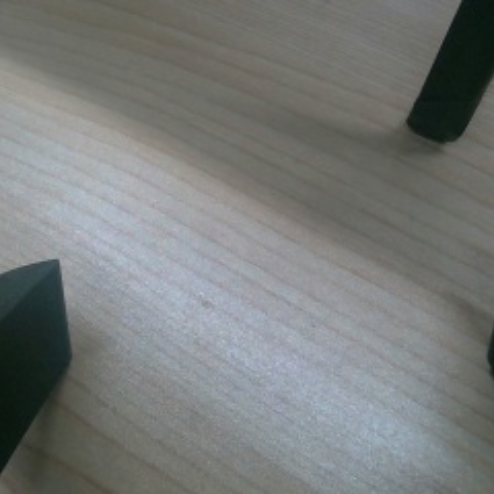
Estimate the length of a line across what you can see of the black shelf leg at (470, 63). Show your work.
Real size ≈ 1.4 cm
Endpoints: (440, 47), (493, 76)
Size in the image = √((493 - 440)² + (76 - 47)²) = 60 px
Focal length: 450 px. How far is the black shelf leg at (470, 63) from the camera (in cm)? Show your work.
Depth = focal length × real size / size in the image = 450 × 1.4 / 60 = 10.5 cm
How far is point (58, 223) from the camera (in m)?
0.109
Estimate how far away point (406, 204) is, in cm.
11.3
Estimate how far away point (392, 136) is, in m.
0.123
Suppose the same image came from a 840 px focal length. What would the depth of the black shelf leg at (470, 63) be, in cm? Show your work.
Depth = focal length × real size / size in the image = 840 × 1.4 / 60 = 19.6 cm
